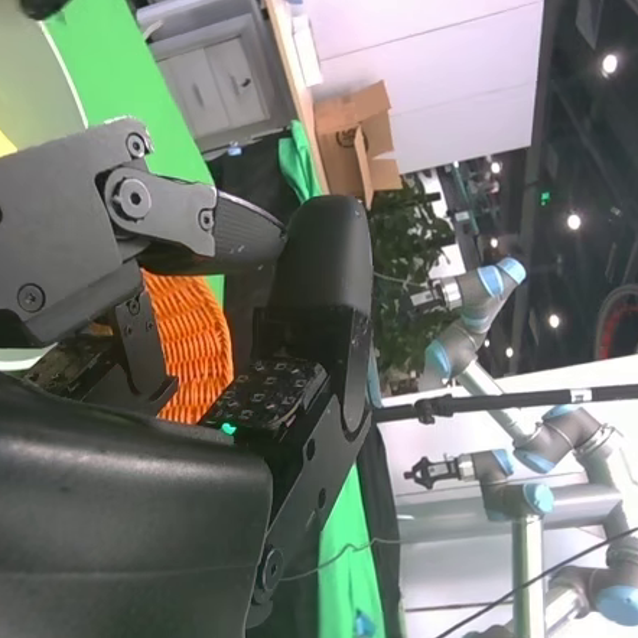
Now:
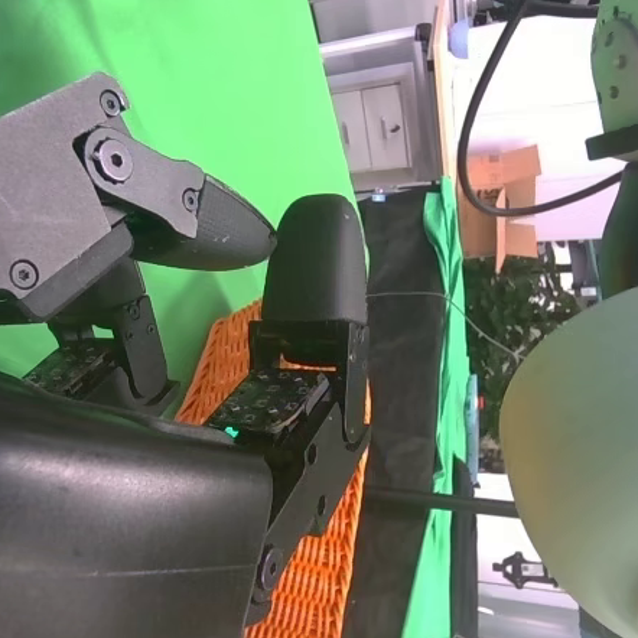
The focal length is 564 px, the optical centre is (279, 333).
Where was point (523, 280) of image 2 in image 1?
[399, 214]
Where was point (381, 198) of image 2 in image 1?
[238, 151]
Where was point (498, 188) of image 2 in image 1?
[354, 127]
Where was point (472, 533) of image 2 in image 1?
[378, 449]
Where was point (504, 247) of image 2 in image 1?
[370, 183]
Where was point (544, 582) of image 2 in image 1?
[450, 477]
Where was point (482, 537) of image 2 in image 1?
[389, 449]
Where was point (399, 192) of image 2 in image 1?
[253, 143]
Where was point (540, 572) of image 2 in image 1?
[445, 469]
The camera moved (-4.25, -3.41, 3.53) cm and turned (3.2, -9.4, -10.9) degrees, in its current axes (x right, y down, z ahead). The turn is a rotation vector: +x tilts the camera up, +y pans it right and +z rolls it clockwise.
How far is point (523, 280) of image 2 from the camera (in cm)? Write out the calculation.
Match in image 1: (399, 214)
Lens distortion: small
Corrected for the turn = (399, 214) rotated by (-3.2, 9.4, 10.9) degrees = (517, 276)
Disparity in x = 517 - 523 = -6 px, too small to triangulate
Estimated depth ≈ 441.5 cm
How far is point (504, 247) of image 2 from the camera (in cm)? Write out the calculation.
Match in image 1: (370, 183)
Lens distortion: small
Corrected for the turn = (370, 183) rotated by (-3.2, 9.4, 10.9) degrees = (491, 240)
Disparity in x = 491 - 504 = -13 px
Pixels from centre = 491 - 279 = 212 px
Depth = (focal length · move right - pixels from centre · move ahead) / disparity = (564 · (-4.25) - 212 · 3.53) / (-13) = (-2397 - 748.36) / (-13) = -3145.36 / (-13) = 242.0 cm
